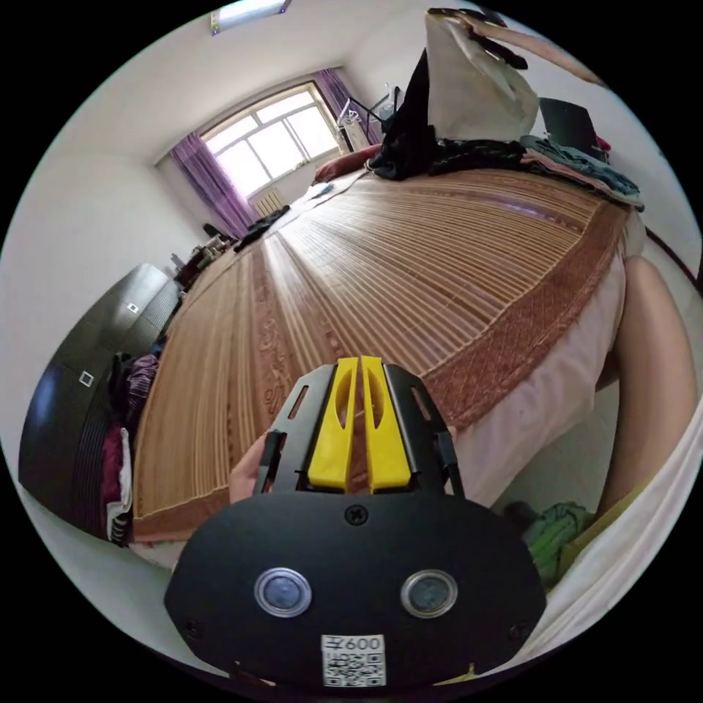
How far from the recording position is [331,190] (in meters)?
1.021

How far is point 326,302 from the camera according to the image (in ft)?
1.120

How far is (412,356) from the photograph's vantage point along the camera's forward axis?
21.9cm

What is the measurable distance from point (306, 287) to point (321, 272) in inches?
1.96

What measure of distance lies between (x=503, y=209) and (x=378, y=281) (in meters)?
0.316

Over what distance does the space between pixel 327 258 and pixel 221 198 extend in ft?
13.726

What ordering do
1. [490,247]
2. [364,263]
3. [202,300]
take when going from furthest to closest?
[202,300] > [364,263] > [490,247]

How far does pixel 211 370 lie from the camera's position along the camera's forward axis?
0.405 metres

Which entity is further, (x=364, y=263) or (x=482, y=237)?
(x=364, y=263)

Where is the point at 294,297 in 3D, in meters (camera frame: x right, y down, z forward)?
(-0.126, -0.122, 0.401)

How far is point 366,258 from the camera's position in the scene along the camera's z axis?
37.7 centimetres

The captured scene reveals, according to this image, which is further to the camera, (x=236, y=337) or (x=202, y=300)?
(x=202, y=300)

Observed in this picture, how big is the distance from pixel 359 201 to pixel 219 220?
396.9cm

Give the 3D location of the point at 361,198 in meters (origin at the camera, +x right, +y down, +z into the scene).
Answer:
(0.019, -0.593, 0.640)

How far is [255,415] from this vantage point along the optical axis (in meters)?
0.272

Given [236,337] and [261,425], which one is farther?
[236,337]

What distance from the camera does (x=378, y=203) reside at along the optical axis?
0.530 metres

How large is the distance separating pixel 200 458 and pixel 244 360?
20.4 cm

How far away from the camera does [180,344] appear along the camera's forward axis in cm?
66.6

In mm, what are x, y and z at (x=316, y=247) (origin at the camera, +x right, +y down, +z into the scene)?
(-108, -299, 513)

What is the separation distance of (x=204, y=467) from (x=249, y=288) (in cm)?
51.5

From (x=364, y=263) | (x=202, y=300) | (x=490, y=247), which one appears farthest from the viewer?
(x=202, y=300)

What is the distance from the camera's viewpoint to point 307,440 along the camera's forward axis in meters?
0.073
